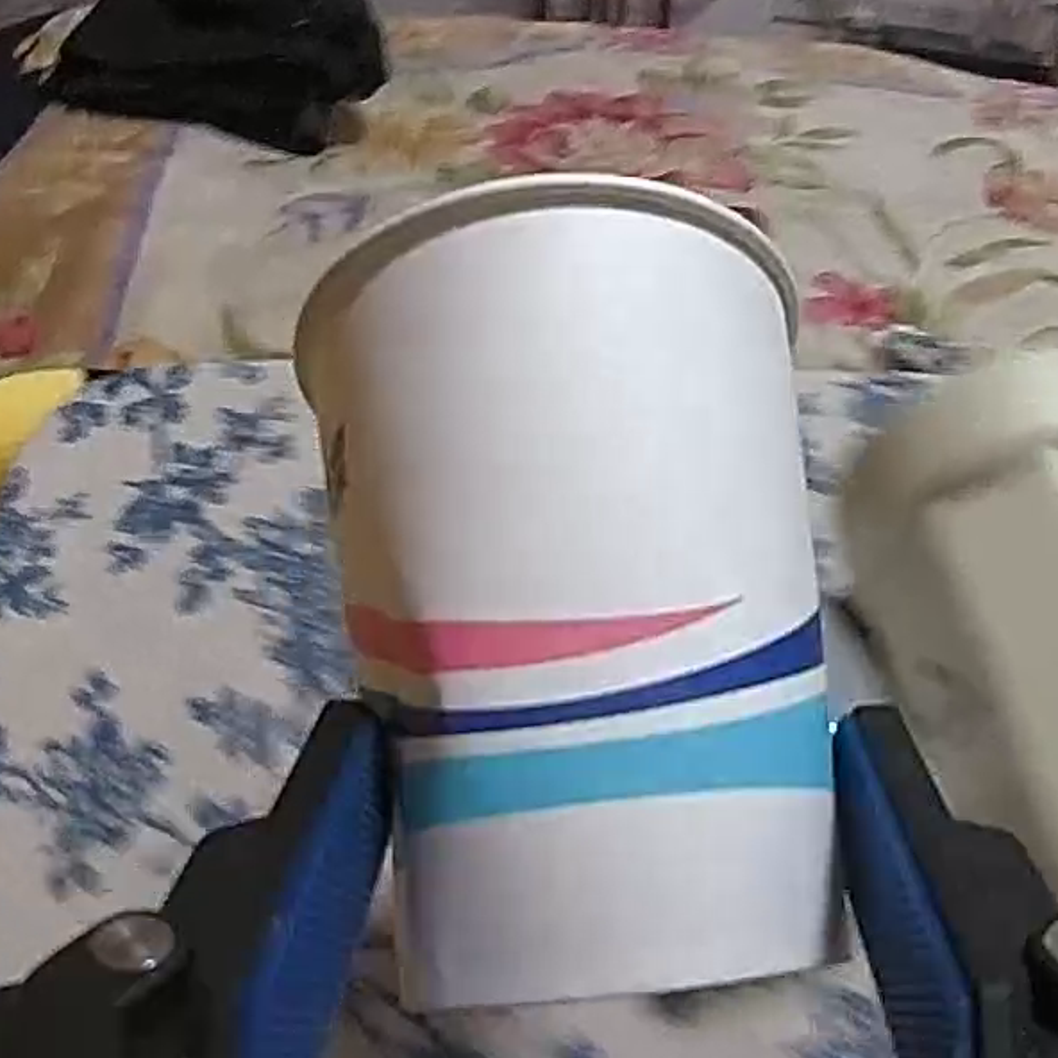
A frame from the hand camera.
The paper cup measures 1.9 inches across.
The depth at the paper cup is 4.4 inches.
